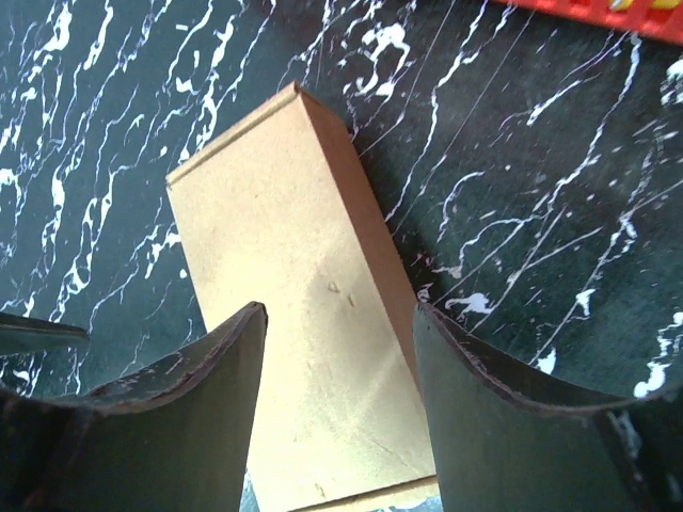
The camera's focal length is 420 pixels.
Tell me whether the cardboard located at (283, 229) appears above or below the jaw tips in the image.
above
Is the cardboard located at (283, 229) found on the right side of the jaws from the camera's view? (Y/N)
N
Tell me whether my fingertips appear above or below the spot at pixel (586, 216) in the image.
below
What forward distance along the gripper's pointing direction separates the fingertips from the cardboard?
~2.1 inches
